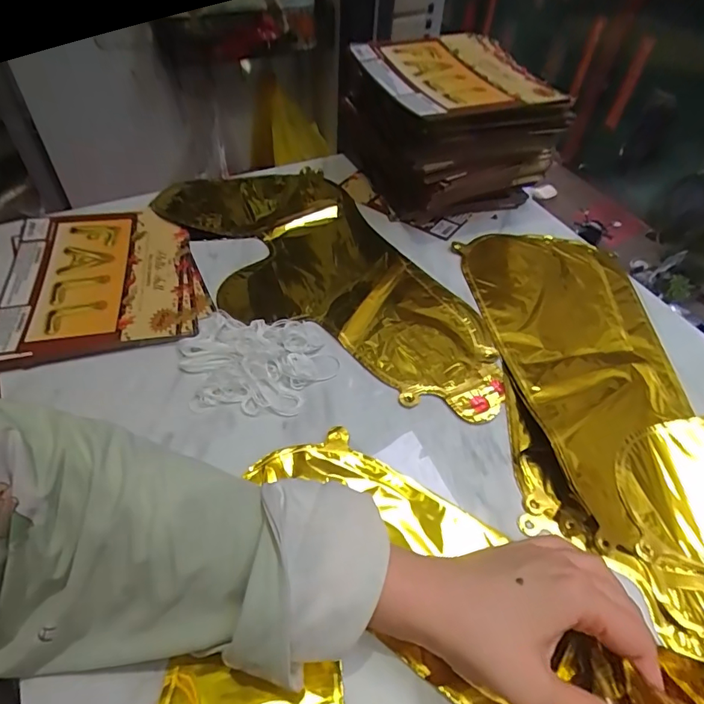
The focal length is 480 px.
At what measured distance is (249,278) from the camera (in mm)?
488

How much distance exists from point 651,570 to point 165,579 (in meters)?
0.31

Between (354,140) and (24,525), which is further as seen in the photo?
(354,140)

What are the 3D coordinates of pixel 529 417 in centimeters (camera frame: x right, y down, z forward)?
(14.4, 5.3, 38.7)

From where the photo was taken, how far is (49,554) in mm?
247

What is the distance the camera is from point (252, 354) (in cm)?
40.2

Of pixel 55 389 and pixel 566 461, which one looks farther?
pixel 55 389

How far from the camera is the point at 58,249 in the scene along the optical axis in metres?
0.48

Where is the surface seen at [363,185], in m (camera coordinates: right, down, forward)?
(0.014, -0.215, 0.617)

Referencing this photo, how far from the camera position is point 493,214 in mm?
577

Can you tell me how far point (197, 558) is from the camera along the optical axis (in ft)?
0.82

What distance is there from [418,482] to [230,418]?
15.6 centimetres

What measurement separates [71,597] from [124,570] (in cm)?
3.3

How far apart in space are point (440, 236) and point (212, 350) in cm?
28.9

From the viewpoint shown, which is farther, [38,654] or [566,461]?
[566,461]

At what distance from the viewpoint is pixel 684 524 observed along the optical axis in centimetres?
33.9

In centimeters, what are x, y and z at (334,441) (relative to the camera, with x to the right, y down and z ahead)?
(-1.3, 6.8, 36.1)

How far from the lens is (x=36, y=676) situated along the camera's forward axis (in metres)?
0.27

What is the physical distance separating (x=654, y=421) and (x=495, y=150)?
298mm

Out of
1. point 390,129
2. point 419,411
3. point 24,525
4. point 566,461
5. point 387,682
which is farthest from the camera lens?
point 390,129

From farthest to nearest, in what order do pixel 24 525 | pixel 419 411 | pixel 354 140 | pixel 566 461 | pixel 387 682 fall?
pixel 354 140
pixel 419 411
pixel 566 461
pixel 387 682
pixel 24 525

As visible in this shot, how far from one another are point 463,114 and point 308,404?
29.6 cm

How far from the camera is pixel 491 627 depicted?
241 mm
